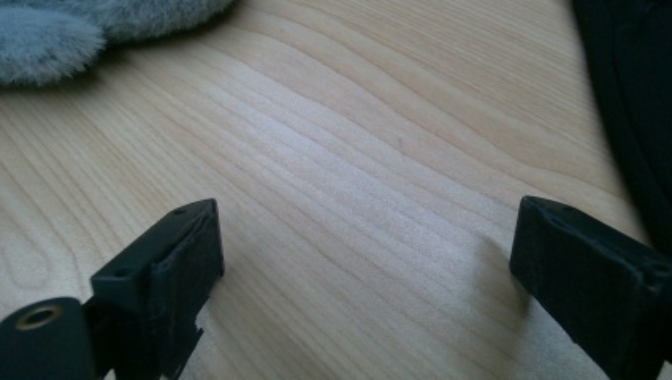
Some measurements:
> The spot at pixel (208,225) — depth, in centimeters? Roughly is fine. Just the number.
8
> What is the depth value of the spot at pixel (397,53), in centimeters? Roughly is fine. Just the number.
14
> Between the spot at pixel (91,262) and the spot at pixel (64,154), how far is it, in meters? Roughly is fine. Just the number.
0.04
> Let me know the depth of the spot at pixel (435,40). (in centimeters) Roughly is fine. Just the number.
15
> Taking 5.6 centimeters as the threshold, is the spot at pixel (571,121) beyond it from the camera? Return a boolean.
True
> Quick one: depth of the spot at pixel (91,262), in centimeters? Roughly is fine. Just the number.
10
